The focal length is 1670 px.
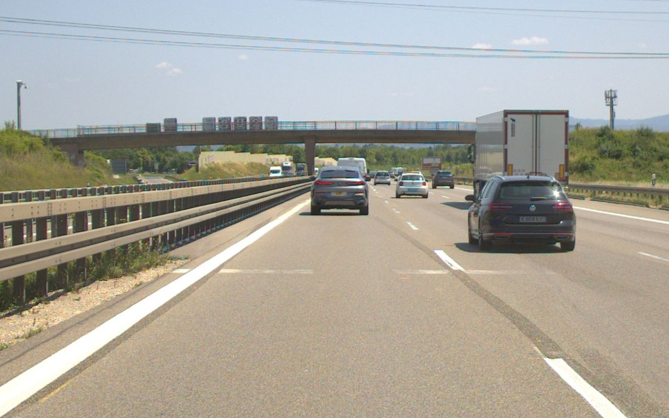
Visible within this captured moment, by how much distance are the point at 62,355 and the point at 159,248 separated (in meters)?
12.8

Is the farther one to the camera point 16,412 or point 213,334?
point 213,334

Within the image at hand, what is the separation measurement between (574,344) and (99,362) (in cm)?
410

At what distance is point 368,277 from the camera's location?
75.5 feet

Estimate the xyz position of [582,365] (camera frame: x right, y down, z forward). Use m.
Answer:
(1.91, 1.20, 12.89)

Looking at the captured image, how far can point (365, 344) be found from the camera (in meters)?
14.3

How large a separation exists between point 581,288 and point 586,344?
21.9ft

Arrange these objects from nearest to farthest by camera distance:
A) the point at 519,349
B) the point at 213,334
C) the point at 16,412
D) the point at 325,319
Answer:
the point at 16,412 → the point at 519,349 → the point at 213,334 → the point at 325,319

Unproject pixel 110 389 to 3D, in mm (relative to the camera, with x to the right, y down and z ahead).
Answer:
(-1532, 1227, 11502)

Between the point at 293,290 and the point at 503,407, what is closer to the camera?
the point at 503,407

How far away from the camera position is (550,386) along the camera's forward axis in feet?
38.1

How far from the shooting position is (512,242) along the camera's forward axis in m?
30.1

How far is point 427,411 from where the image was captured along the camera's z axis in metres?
10.4

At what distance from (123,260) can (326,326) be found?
8091 millimetres

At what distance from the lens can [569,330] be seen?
51.0ft

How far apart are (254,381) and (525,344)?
3.26m

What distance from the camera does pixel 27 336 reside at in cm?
1517

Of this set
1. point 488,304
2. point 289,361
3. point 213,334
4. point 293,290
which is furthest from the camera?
point 293,290

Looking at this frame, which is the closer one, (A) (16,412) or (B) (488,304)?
(A) (16,412)

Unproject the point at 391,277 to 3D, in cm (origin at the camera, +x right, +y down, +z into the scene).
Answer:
(79, 93, 2304)

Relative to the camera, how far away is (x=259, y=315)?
17092 millimetres

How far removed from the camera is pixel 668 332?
608 inches

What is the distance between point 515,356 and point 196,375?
2.77 metres
